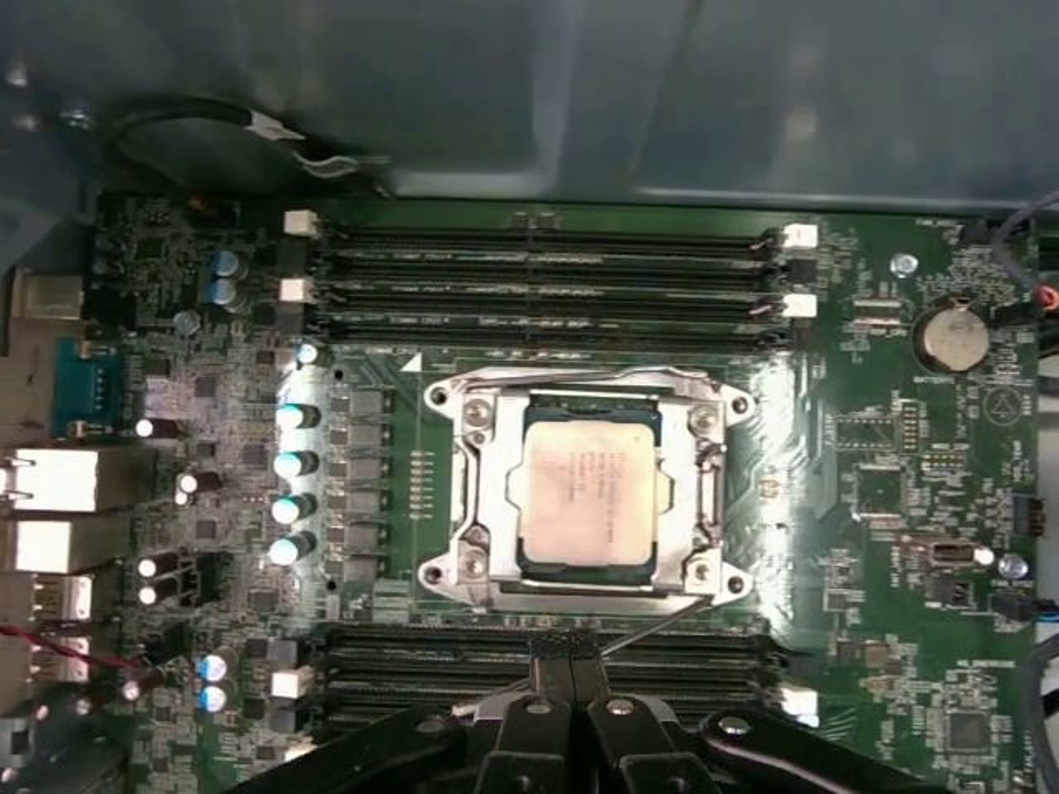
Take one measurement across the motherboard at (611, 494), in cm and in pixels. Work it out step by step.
Physical size ~ 27.9 cm
Edge pixels: (151, 494), (1035, 494)
Size in pixels = 1035 - 151 = 884 px
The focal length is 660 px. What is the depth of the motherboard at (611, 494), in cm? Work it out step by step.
Depth = focal length * physical size / size in pixels = 660 * 27.9 / 884 = 20.8 cm
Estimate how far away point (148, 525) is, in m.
0.205
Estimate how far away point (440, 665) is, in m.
0.201
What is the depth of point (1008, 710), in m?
0.203
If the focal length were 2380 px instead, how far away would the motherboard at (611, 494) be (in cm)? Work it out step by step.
Depth = focal length * physical size / size in pixels = 2380 * 27.9 / 884 = 75.1 cm
